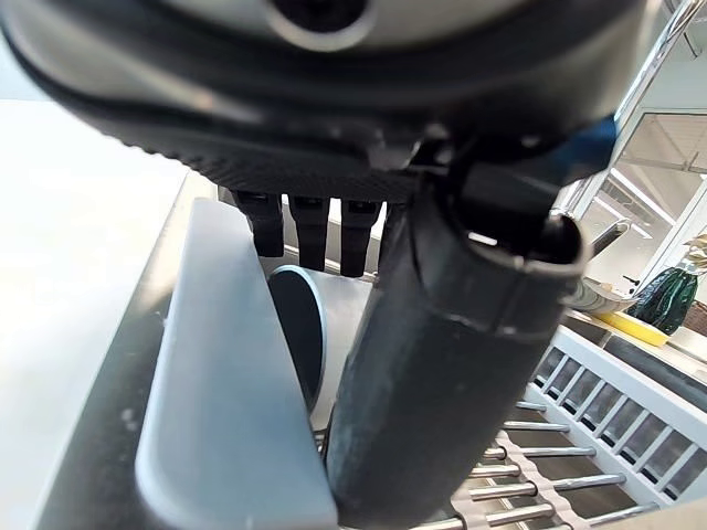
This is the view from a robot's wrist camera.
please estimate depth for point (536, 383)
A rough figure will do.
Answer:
approximately 37 cm
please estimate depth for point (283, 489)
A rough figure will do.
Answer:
approximately 6 cm
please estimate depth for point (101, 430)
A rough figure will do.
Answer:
approximately 7 cm
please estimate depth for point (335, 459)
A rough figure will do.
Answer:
approximately 7 cm
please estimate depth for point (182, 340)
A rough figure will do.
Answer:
approximately 8 cm
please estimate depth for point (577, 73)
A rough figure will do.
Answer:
approximately 4 cm
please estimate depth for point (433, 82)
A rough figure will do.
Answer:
approximately 5 cm
